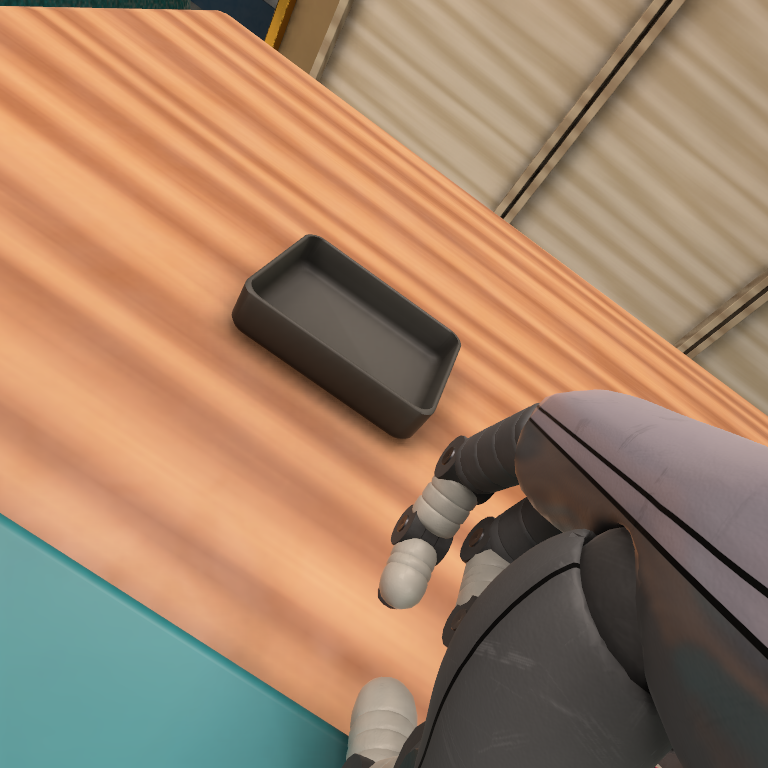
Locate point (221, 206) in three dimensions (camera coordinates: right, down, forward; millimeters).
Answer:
(-108, -118, 357)

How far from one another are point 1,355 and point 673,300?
1172 mm

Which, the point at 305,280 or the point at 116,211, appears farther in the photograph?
the point at 305,280

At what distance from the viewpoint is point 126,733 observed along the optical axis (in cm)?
11.2

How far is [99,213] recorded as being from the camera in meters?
0.294

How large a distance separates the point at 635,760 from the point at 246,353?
247mm

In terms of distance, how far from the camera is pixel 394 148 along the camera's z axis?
0.598m

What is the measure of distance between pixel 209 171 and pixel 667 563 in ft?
1.281

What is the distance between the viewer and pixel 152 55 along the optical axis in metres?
0.446

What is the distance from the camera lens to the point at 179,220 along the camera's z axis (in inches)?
12.79

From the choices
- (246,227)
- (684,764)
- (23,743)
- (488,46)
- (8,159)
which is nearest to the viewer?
(684,764)

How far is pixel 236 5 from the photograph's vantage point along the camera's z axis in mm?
1803

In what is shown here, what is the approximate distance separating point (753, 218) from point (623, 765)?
117.4 cm

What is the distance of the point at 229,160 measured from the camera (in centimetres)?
40.0

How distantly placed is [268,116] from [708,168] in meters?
0.848

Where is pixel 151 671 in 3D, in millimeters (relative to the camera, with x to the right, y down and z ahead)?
(-52, 64, 120)

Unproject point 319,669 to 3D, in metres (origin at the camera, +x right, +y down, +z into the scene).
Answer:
(-0.024, 0.105, 0.198)

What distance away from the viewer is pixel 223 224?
34.5 centimetres

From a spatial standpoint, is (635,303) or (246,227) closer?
(246,227)

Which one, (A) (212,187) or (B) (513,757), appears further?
(A) (212,187)

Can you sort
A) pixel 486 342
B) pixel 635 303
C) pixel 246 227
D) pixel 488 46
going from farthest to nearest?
1. pixel 635 303
2. pixel 488 46
3. pixel 486 342
4. pixel 246 227

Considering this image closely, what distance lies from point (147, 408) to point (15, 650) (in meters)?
0.131

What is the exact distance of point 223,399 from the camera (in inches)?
10.05
